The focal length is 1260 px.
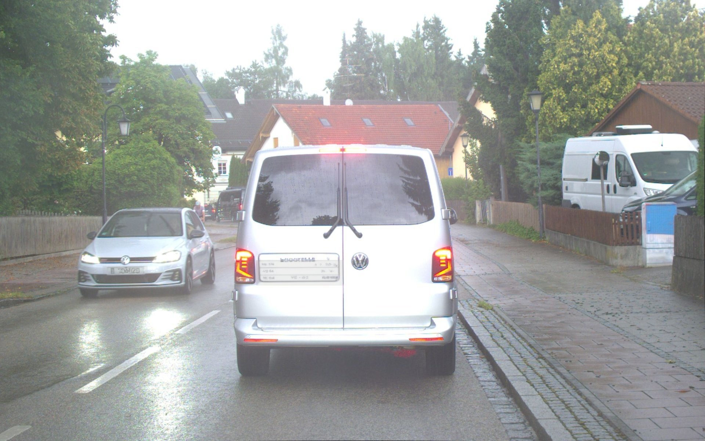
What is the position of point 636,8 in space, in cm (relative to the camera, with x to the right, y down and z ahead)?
(908, -652, 3987)

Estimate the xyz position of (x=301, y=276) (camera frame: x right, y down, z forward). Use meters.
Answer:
(-0.38, 0.47, 9.92)

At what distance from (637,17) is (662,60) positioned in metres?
4.54

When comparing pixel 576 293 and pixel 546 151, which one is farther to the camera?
pixel 546 151

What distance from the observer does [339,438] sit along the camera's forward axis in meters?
8.03

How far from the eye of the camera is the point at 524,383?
386 inches

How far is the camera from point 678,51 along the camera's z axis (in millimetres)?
37843

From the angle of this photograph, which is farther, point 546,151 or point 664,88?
point 546,151

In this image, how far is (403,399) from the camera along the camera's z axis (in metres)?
9.76

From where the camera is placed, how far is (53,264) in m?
29.6

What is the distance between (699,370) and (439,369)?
85.0 inches

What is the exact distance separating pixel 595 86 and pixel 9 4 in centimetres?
1885

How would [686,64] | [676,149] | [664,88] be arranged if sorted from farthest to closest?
1. [686,64]
2. [664,88]
3. [676,149]

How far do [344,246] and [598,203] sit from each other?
22.5 meters

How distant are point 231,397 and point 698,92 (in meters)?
25.4

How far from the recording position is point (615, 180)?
2545 cm

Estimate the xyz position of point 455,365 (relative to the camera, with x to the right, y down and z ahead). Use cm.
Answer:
(82, 116, 986)

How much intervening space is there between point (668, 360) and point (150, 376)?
4.45m

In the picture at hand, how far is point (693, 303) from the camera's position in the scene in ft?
52.3

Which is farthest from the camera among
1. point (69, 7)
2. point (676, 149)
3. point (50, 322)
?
point (676, 149)

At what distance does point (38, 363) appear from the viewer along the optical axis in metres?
12.0

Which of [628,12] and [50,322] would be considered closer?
[50,322]

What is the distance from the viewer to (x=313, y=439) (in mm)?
7988
